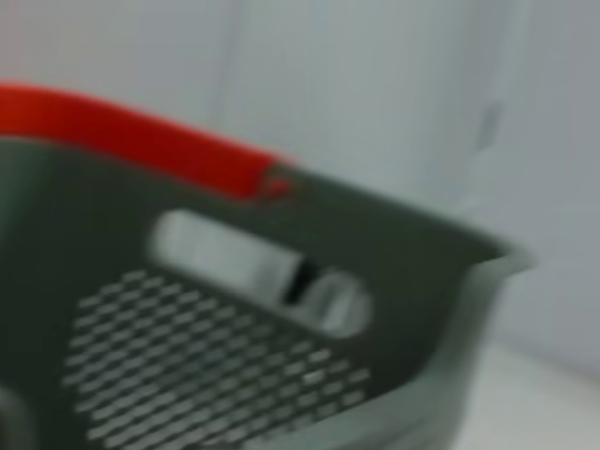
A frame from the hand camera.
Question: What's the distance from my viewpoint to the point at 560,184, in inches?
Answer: The point at 560,184 sits about 37.5 in away.

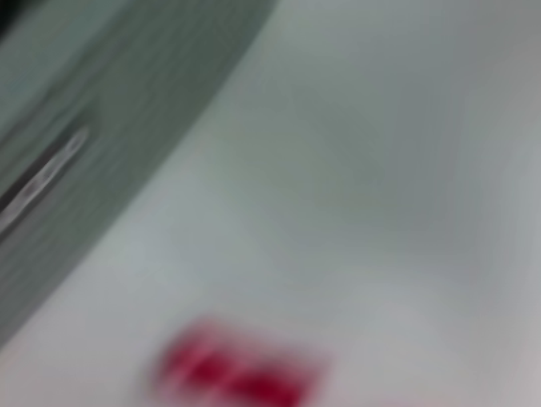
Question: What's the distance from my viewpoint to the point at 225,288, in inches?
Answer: The point at 225,288 sits about 11.6 in away.

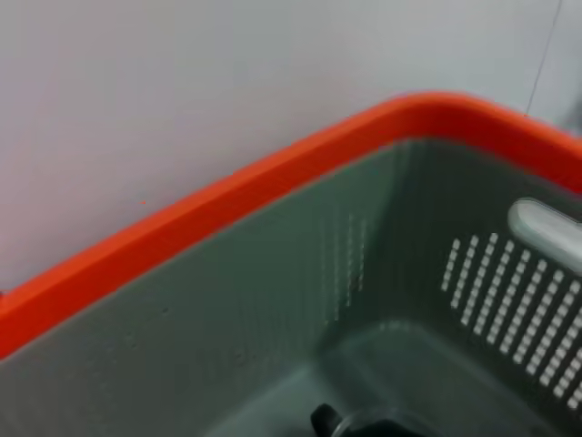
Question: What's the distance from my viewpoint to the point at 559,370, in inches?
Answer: The point at 559,370 sits about 13.3 in away.

